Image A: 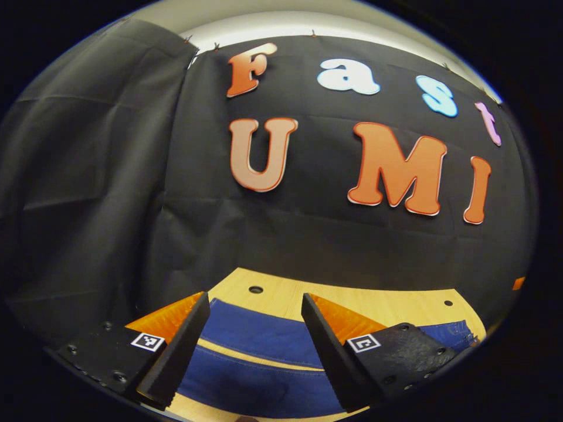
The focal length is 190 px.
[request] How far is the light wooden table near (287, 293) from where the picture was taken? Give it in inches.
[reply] 28.8 in
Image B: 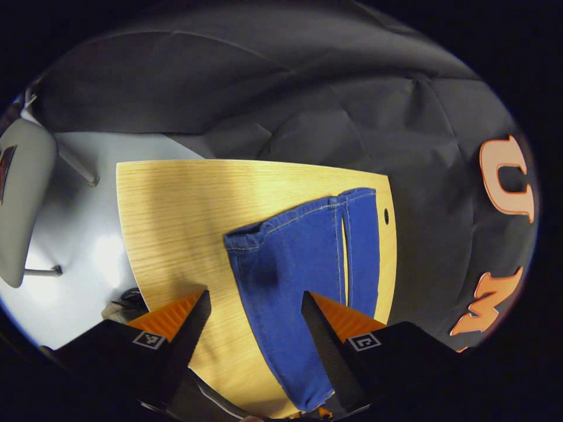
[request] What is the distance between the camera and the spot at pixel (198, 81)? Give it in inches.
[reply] 15.9 in
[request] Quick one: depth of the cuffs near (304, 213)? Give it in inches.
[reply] 9.3 in
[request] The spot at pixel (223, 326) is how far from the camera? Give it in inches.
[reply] 5.6 in
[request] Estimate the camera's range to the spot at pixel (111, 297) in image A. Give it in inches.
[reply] 19.4 in
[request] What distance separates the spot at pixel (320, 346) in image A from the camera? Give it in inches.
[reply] 3.5 in
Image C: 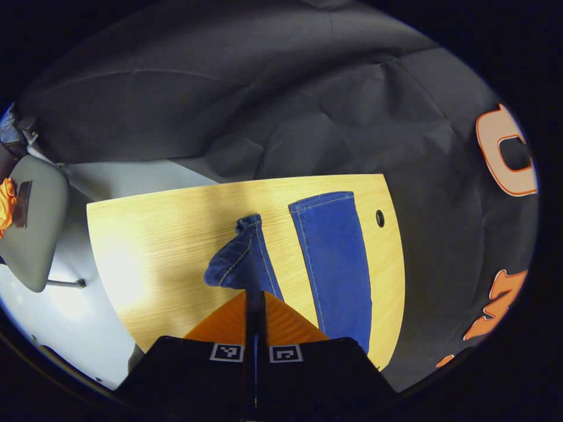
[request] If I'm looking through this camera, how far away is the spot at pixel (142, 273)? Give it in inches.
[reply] 6.7 in
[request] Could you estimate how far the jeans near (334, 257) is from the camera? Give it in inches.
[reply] 14.4 in
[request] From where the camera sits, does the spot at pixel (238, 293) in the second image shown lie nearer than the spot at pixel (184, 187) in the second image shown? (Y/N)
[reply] N
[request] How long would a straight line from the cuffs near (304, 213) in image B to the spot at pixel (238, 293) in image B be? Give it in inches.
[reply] 5.2 in
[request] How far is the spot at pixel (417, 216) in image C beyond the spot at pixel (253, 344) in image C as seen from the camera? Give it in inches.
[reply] 19.8 in
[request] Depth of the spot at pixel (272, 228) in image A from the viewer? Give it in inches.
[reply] 30.7 in
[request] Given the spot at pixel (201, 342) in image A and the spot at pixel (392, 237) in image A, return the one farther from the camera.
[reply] the spot at pixel (392, 237) in image A
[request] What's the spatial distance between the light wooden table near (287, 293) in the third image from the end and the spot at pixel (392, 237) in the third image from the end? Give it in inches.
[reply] 20.0 in
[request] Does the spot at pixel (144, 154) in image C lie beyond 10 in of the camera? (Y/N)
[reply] Y
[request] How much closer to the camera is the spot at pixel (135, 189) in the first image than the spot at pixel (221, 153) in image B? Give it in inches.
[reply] 15.6 in
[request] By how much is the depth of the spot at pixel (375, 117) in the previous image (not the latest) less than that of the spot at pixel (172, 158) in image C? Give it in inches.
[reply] 15.5 in
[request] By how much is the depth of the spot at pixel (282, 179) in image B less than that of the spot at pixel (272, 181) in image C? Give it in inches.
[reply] 4.1 in
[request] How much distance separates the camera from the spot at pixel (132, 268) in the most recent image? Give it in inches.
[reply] 6.5 in
